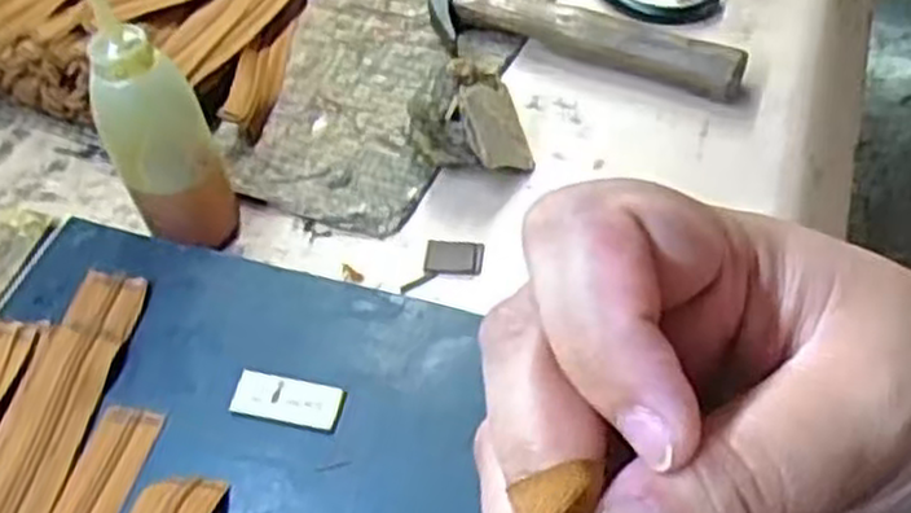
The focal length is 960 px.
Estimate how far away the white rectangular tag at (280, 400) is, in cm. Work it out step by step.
Opposite edges: (235, 389), (340, 411)
Physical size ≈ 4.8 cm
Size in pixels = sqrt((340 - 235)^2 + (411 - 389)^2) = 107 px
Distance = focal length * physical size / size in pixels = 960 * 4.8 / 107 = 43.1 cm
